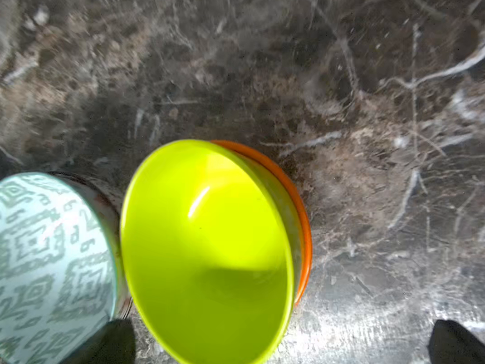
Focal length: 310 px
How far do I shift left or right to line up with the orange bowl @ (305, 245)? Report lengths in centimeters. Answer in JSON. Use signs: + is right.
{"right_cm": 1.4}
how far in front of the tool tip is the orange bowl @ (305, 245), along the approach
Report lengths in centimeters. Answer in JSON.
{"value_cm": 6.9}
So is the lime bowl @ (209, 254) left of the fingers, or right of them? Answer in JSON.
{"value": "left"}
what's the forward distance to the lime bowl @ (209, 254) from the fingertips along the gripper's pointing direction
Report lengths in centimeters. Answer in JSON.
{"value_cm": 9.9}
